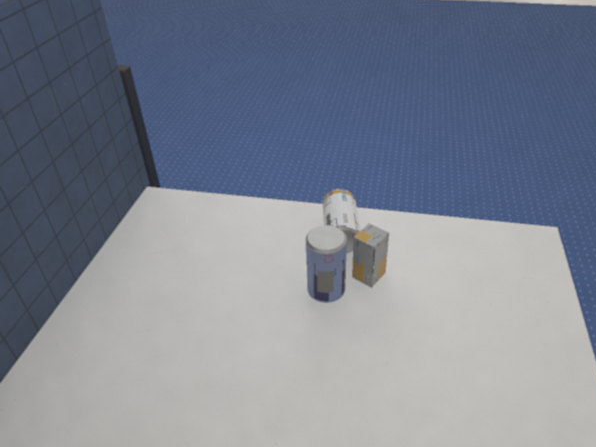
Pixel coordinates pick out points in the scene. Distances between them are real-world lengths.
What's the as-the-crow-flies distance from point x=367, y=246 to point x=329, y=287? 9.1 centimeters.
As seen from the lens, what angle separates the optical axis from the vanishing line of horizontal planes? 40 degrees.
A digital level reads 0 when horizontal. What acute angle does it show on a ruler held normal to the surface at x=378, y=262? 0 degrees.
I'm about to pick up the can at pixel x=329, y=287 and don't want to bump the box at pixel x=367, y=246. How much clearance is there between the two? 2.1 centimeters.
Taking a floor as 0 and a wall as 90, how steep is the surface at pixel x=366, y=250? 89 degrees.
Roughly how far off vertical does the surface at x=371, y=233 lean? 90 degrees.
